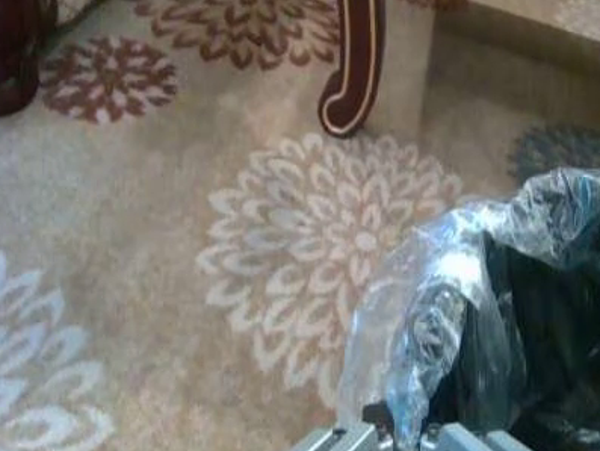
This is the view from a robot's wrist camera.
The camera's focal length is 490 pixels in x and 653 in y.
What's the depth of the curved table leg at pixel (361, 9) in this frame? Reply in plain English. The distance between the lens and the curved table leg at pixel (361, 9) is 72.3 centimetres.
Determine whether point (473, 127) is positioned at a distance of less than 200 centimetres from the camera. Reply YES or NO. YES
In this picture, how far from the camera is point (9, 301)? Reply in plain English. Point (9, 301) sits 59.5 centimetres from the camera.
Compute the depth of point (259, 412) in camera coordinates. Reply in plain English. In this image, the depth of point (259, 412) is roughly 52.5 centimetres.
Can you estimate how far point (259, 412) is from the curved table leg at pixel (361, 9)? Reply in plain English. Measured point to point, the curved table leg at pixel (361, 9) and point (259, 412) are 45.3 centimetres apart.
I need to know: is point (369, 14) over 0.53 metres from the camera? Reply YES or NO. YES
